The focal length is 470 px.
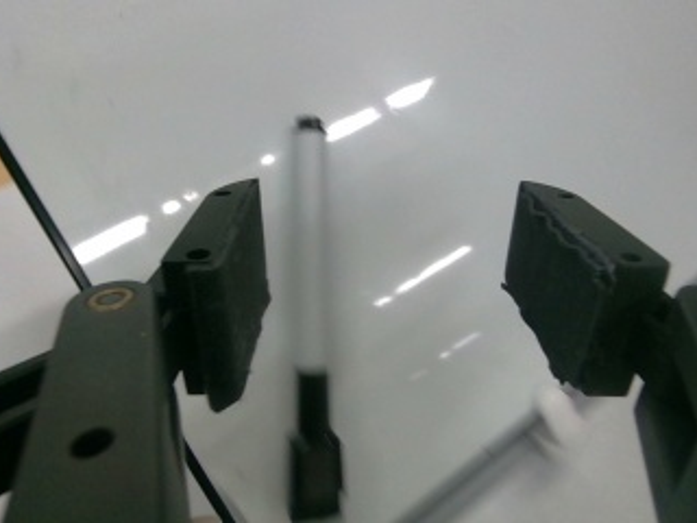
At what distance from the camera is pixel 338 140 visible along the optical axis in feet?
0.50

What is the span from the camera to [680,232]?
201mm

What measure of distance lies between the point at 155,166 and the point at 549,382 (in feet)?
0.51

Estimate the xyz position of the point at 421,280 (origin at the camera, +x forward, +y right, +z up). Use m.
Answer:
(0.161, 0.025, -0.006)

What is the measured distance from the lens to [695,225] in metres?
0.20

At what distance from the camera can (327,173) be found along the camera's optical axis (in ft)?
0.49

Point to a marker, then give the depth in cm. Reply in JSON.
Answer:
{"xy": [308, 262], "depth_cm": 14.8}

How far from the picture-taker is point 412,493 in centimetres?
15.8

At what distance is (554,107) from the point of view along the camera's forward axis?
0.18 meters

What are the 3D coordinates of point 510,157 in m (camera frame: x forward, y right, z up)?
(0.173, 0.060, 0.038)

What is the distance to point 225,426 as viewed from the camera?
0.14 meters

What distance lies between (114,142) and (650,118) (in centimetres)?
20.5

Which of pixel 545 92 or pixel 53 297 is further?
pixel 53 297

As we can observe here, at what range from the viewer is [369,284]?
0.15 metres

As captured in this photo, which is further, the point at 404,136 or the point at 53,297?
the point at 53,297

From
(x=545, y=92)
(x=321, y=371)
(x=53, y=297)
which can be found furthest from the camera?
(x=53, y=297)

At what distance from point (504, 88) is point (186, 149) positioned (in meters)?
0.12

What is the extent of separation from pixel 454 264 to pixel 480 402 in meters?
0.05
